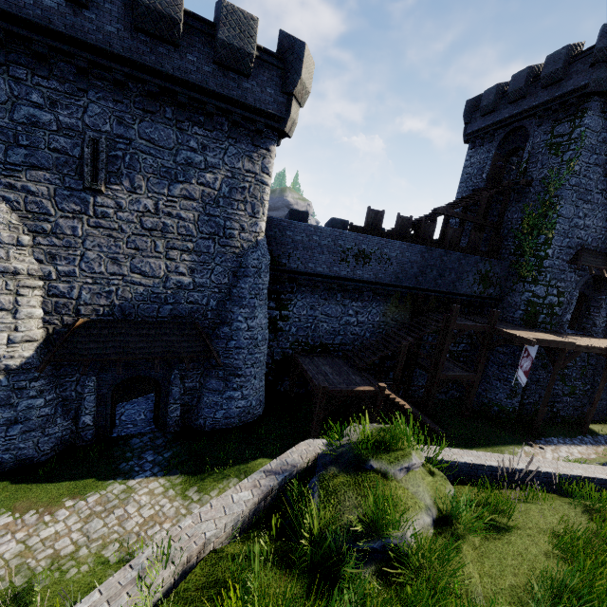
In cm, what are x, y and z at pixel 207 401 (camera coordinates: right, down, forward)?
(-453, 462, 1428)

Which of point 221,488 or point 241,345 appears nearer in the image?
point 221,488

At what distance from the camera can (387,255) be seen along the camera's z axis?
59.1 ft

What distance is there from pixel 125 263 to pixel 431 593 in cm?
1276

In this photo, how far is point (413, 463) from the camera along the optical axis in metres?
5.72

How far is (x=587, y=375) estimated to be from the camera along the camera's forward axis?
70.1ft

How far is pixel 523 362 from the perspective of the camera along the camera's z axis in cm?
1706

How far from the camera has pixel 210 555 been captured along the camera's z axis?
4.37m

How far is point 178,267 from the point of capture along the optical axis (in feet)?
41.6

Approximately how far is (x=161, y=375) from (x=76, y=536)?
5867 mm

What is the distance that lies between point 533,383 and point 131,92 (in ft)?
86.6

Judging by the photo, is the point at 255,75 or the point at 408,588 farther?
the point at 255,75

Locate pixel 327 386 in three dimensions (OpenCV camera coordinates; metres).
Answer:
(1.03, 3.55, 12.98)

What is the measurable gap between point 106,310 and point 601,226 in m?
28.3

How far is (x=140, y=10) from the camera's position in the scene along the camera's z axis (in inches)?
373

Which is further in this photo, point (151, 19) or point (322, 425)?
point (322, 425)

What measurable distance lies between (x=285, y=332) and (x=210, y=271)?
623 cm

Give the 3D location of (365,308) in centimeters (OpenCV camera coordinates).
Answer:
(389, 33, 1902)

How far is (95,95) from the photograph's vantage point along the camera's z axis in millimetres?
10156

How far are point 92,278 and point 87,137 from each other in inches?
190

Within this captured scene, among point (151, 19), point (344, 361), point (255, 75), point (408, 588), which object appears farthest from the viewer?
point (344, 361)

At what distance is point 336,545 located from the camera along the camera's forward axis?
4609mm

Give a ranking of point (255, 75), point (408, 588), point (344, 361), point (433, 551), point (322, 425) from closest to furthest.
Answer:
point (408, 588) → point (433, 551) → point (255, 75) → point (322, 425) → point (344, 361)
